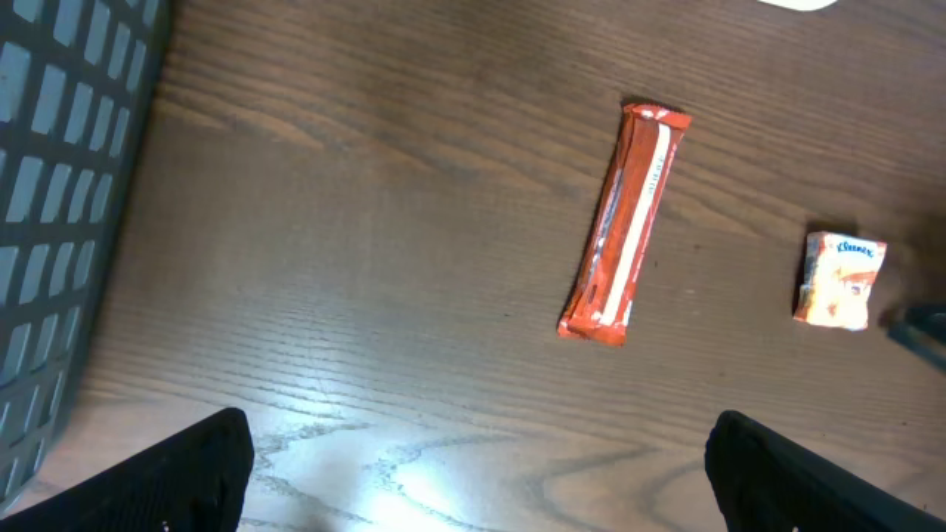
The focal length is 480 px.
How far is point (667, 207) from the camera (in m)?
0.37
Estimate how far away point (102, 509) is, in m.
0.06
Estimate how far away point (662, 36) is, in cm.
36.5
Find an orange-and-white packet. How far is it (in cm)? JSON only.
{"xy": [596, 315], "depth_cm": 34.9}
